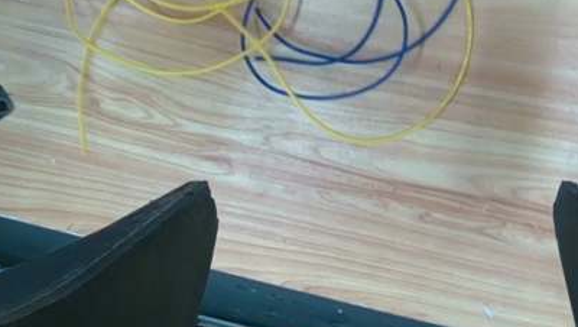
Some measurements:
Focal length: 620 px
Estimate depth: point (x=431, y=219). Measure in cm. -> 29.4 centimeters
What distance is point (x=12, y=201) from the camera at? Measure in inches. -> 14.3 inches
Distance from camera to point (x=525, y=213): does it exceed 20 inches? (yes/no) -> No
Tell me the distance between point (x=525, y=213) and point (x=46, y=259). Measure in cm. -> 22.9 centimeters
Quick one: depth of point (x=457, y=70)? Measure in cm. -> 27.4 centimeters
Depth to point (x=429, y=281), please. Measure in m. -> 0.302 meters
